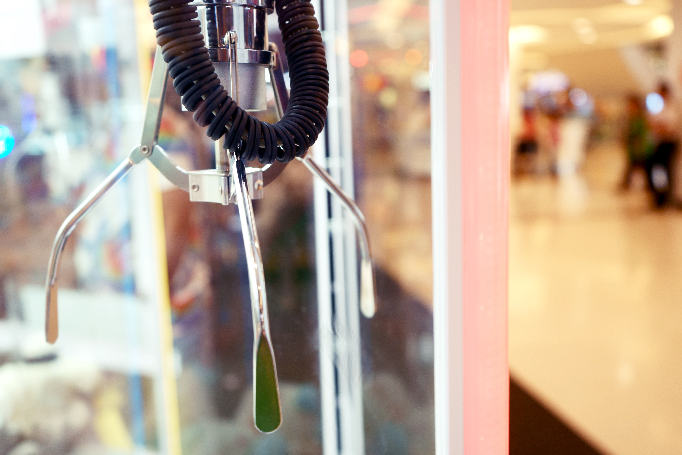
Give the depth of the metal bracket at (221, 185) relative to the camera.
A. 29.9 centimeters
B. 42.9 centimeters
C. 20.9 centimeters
B.
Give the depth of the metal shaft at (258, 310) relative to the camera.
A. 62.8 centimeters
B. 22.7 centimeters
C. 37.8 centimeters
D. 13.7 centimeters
C.
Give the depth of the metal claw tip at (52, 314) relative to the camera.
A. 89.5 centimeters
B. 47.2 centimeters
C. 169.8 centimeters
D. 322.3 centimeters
B.
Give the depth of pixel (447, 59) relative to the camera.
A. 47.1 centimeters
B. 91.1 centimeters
A.
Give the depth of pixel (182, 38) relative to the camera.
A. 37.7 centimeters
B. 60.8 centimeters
A.
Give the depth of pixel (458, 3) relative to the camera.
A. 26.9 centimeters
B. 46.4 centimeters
B.
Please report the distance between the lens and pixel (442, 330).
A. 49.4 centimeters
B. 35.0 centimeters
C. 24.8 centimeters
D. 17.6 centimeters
A.
